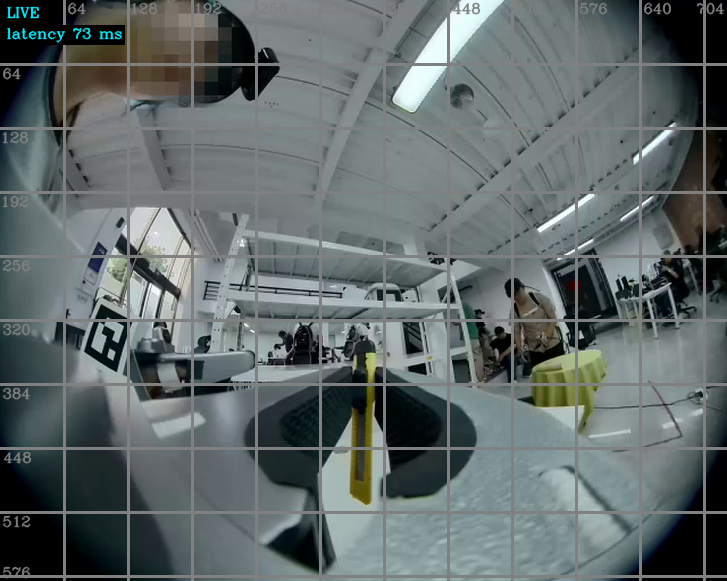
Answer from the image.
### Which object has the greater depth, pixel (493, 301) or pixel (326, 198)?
Pixel (493, 301)

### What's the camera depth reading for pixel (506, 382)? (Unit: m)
About 2.39 meters

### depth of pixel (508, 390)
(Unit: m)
About 2.11 meters

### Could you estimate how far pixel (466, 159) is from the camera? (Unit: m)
About 1.47 meters

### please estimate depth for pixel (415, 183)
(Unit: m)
About 1.80 meters

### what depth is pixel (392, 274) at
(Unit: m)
About 1.73 meters

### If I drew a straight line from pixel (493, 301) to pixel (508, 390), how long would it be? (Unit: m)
About 2.35 meters

